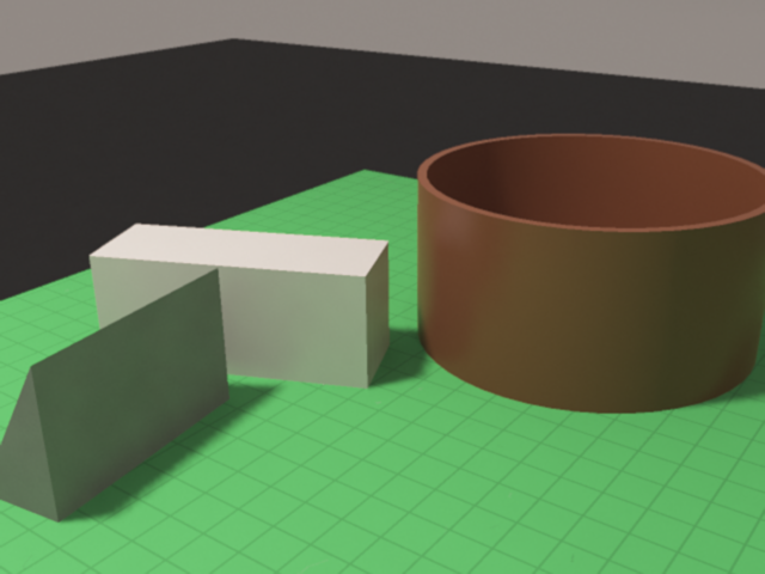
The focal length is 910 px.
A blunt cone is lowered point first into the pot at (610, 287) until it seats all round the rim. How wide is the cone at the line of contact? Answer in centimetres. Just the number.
14

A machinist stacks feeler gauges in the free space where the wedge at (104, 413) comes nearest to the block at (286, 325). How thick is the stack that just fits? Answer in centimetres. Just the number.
1

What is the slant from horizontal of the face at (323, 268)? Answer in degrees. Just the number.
2

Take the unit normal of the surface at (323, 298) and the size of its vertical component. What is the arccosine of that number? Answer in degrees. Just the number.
90

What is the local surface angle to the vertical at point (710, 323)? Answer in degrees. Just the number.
0

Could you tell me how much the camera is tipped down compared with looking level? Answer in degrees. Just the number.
23

